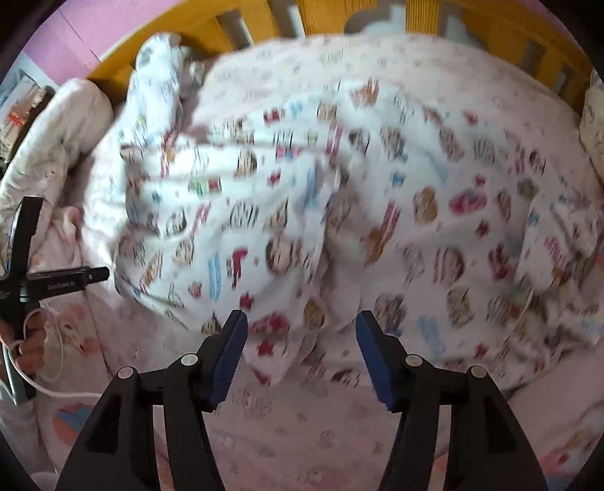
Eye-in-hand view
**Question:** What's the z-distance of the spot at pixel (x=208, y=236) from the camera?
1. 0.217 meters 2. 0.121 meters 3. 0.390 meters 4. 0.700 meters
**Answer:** 1

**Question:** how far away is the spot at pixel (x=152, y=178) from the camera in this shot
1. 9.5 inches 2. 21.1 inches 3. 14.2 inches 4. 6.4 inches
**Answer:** 1

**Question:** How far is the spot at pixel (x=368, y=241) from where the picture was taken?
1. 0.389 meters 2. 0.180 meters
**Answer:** 2

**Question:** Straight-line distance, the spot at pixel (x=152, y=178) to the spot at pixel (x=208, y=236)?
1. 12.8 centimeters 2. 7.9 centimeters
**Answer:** 1

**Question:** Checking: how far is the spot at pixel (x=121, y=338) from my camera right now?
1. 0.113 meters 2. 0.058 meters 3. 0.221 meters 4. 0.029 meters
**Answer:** 3

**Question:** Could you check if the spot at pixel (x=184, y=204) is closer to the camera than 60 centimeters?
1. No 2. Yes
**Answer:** 2

